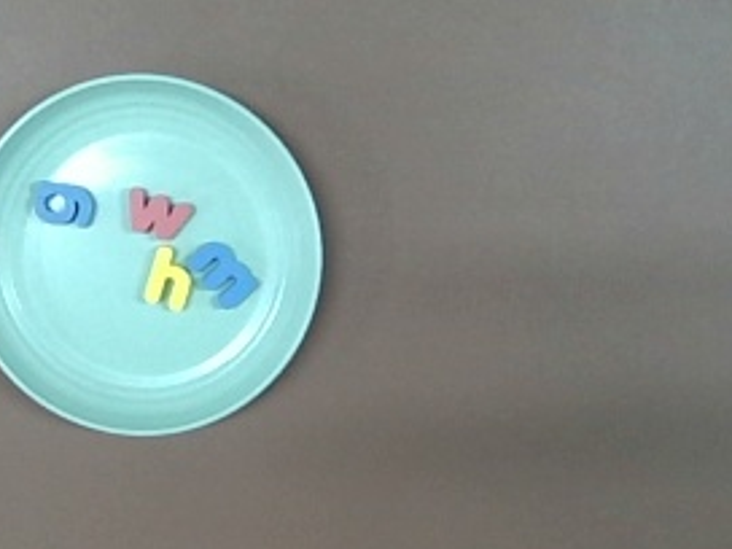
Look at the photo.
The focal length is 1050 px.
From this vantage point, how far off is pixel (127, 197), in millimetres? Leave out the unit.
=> 583
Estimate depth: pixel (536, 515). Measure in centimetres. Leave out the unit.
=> 64.3
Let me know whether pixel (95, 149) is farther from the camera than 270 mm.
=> yes
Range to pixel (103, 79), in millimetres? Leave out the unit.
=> 553
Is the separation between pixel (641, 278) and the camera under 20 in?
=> no
